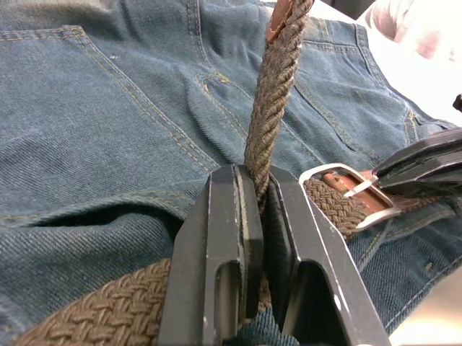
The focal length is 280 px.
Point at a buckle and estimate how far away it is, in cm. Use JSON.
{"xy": [380, 208], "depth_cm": 15.3}
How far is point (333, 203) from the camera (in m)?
0.133
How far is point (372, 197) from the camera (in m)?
0.157
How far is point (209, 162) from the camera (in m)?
0.164
